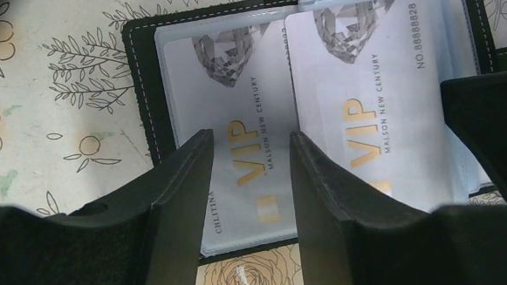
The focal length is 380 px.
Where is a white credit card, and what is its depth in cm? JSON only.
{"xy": [362, 49], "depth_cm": 14.7}
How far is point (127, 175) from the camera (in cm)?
15.6
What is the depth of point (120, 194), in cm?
8.5
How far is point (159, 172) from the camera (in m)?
0.100
